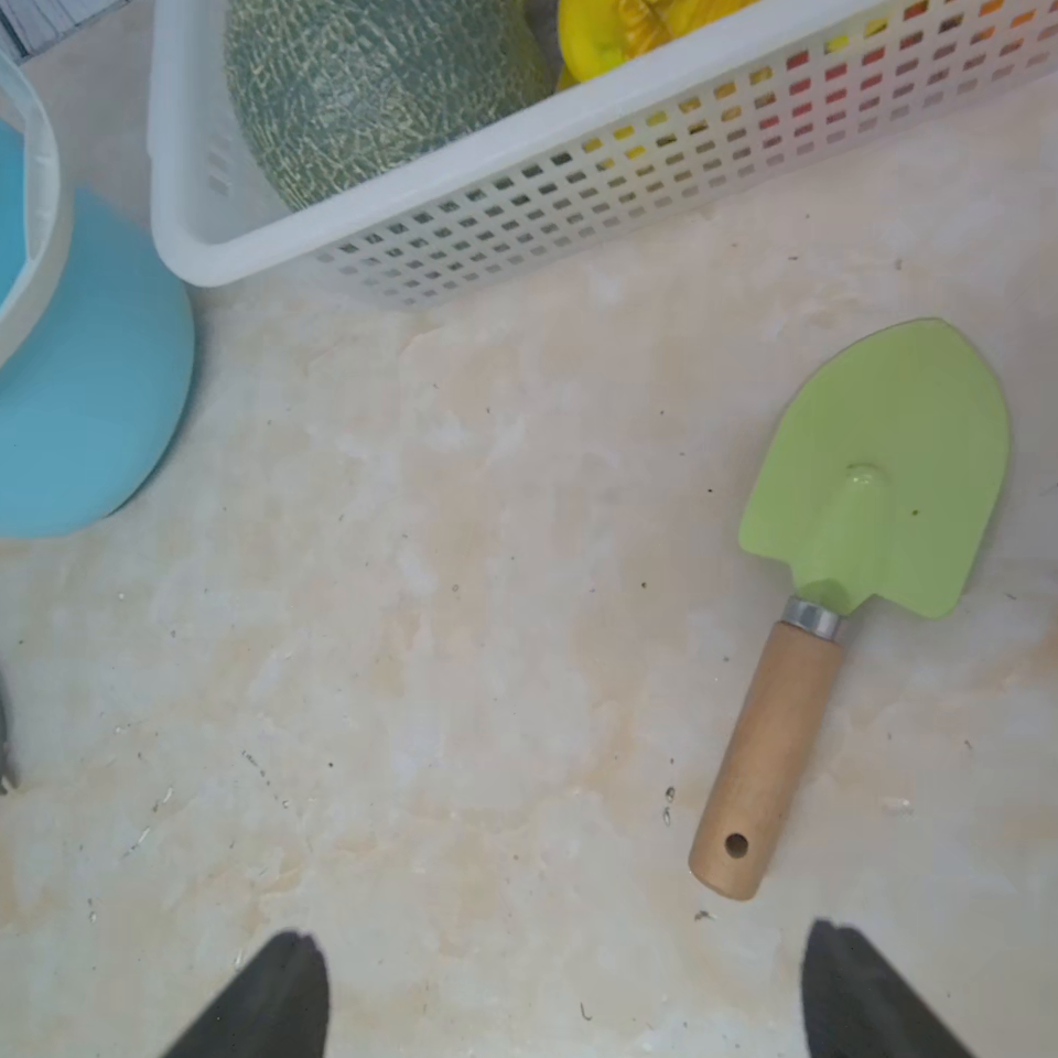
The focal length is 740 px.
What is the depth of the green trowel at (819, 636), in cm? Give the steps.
Physical span ≈ 18.6 cm
Opposite edges: (721, 893), (941, 322)
Span in the image = sqrt((941 - 721)^2 + (893 - 322)^2) = 612 px
Distance = focal length * physical span / span in the image = 740 * 18.6 / 612 = 22.5 cm
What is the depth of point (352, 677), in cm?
31.2
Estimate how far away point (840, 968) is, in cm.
8.3
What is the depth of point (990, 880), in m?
0.213
